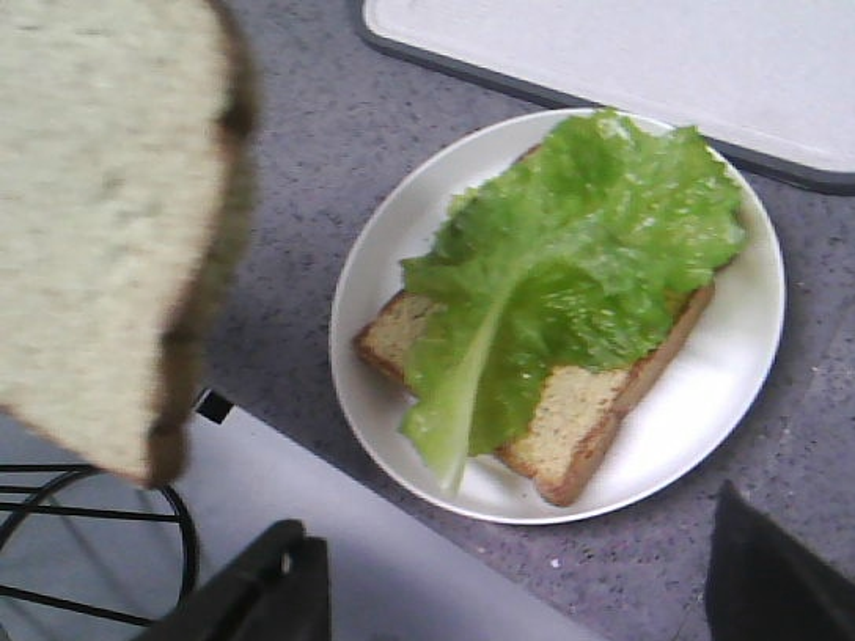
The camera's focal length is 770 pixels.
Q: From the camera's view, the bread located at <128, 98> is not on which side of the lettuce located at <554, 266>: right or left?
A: Right.
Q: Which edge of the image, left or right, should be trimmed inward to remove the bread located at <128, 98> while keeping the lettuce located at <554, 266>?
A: Left.
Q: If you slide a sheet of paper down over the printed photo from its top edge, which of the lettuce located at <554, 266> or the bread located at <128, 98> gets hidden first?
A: The bread.
